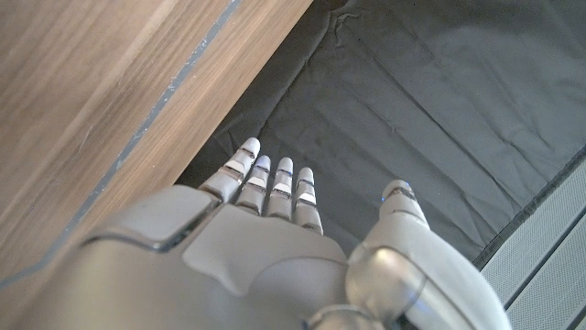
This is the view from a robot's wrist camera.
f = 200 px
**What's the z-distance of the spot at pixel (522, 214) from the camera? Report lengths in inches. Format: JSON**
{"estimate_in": 24.7}

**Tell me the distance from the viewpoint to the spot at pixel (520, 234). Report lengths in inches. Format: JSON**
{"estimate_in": 26.1}

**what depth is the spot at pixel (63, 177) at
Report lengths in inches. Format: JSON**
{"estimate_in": 8.2}

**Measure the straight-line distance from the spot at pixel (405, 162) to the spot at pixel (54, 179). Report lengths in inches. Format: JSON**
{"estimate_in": 26.3}

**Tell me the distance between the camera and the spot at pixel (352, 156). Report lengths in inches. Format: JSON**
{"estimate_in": 22.3}

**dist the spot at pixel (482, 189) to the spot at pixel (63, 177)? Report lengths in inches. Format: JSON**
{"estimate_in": 35.2}

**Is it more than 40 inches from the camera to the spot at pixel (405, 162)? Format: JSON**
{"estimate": false}

